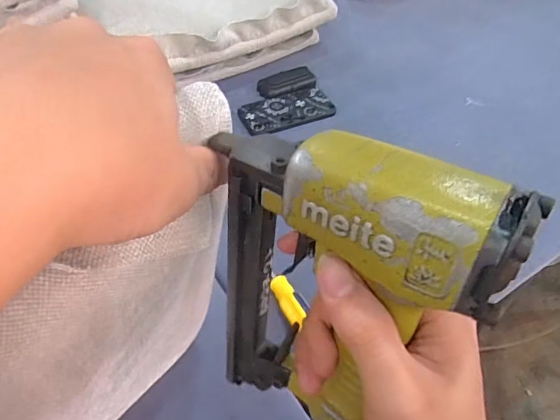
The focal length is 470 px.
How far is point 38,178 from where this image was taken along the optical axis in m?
0.113

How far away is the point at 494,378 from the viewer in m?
1.369

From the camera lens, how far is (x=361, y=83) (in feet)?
2.986

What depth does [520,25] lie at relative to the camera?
1.165 metres

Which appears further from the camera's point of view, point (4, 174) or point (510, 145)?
point (510, 145)

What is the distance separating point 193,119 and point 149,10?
2.339 feet

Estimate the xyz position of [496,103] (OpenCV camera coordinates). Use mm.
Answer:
(402, -198, 892)

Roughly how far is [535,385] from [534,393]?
2.9 cm

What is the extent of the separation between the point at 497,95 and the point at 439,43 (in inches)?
8.48

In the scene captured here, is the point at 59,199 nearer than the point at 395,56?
Yes

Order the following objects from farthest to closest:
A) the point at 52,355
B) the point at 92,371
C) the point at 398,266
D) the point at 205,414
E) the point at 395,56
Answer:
the point at 395,56
the point at 205,414
the point at 92,371
the point at 52,355
the point at 398,266

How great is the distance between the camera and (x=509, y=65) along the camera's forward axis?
103.7 centimetres

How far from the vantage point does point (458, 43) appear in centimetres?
107.1

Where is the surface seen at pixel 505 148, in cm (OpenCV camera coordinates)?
(38.2, -10.5, 81.7)

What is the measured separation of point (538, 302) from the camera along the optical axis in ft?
5.119

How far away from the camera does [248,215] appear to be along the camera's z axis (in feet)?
0.765

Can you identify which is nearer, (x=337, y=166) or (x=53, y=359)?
(x=337, y=166)

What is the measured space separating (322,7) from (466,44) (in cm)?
37.9

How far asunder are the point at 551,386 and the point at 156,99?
155.8 cm

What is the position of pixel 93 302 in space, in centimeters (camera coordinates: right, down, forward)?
(-8.4, 4.1, 20.5)

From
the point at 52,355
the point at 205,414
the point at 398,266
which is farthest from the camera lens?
the point at 205,414

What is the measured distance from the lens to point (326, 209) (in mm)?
185

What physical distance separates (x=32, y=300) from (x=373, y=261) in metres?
0.135
